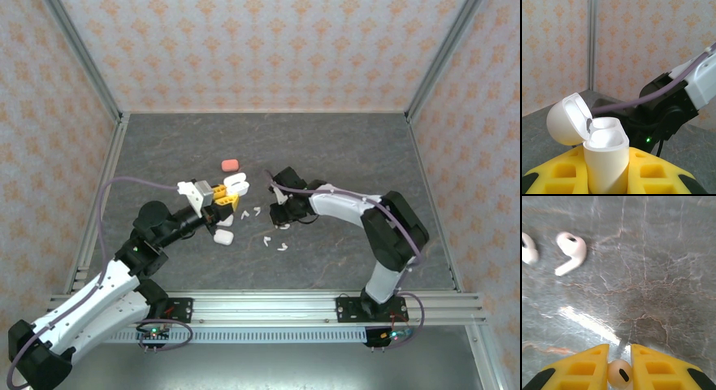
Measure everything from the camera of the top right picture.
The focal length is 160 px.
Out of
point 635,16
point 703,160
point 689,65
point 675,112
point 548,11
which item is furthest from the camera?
point 635,16

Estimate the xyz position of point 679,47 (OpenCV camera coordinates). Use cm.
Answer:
(25.3, -20.7, 69.0)

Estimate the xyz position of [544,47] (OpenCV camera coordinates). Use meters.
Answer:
(-0.320, -0.213, 0.657)

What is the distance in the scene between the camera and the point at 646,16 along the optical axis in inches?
28.05

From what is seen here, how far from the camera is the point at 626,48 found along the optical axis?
808 mm

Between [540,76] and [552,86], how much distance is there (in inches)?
3.23

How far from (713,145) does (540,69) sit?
0.744m

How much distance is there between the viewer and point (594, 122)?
3.32 inches

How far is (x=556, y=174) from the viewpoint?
0.066 metres

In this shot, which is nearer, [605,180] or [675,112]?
[605,180]

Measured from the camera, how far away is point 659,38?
717 millimetres

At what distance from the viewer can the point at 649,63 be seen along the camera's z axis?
2.539 feet

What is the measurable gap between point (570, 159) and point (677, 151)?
0.543m

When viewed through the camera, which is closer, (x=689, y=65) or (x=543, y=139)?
(x=689, y=65)

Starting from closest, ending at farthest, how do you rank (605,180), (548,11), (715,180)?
(605,180) < (715,180) < (548,11)

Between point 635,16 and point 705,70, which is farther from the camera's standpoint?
point 635,16

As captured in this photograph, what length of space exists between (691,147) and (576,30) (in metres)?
0.721

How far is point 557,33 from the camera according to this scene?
0.693 m

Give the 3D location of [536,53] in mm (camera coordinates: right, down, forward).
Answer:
(-342, -181, 634)

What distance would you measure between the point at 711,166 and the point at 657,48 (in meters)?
0.499

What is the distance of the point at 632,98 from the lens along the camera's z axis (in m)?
0.883

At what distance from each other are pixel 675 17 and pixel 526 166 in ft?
2.452

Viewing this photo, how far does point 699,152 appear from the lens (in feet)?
1.802
